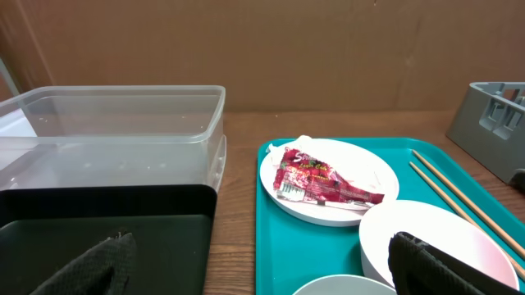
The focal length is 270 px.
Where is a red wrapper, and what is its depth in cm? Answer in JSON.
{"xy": [308, 183], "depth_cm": 33.6}
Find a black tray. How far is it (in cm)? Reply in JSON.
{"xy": [57, 220], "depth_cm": 32.0}
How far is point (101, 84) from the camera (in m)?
0.58
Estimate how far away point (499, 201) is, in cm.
35.7
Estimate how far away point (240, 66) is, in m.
0.56
